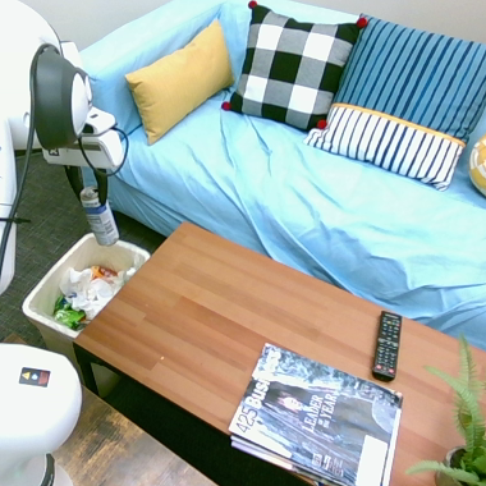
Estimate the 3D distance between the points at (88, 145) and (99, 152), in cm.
2.9
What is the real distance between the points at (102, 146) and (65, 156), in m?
0.12
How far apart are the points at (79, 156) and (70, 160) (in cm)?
3.1
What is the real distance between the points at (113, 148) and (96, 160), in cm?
5.1
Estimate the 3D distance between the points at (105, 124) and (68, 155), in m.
0.13
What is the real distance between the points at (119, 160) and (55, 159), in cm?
16.5
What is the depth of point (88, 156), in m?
1.07
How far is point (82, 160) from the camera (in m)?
1.08
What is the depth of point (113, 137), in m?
1.04
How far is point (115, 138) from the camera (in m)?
1.04
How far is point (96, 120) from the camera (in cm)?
102.0
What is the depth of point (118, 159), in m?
1.05
